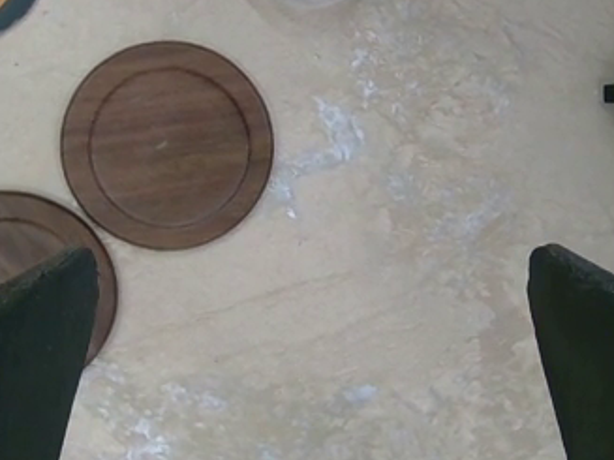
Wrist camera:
> how far is the spot at <143, 186> from the spot at <378, 419> in real life
Give it in inches. A rough figure will do.
Estimated: 6 inches.
> Quick one: depth of the spot at <513, 53> (inches)? A rough figure will do.
Maybe 14 inches.
> At what distance from the camera does the spot at <230, 301> appear (inches)? A rough figure will do.
About 13 inches.
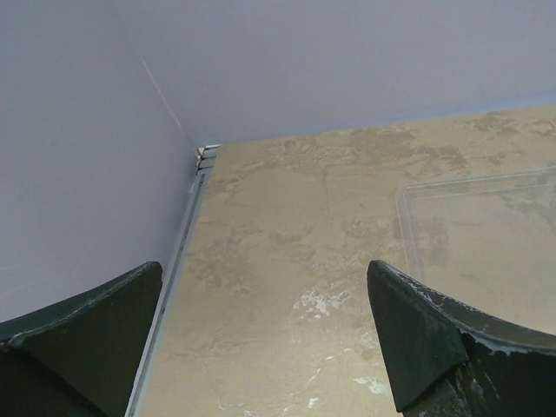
> how far is the spot at <161, 309> from the spot at <16, 103> in real life
Give it in inches. A rough figure will do.
Estimated: 13 inches.
> Quick one: depth of the spot at <177, 29> (inches)? A rough figure will do.
Maybe 21 inches.
> At what distance from the camera does the spot at <16, 103> appear (inches)? A rough figure will do.
About 14 inches.
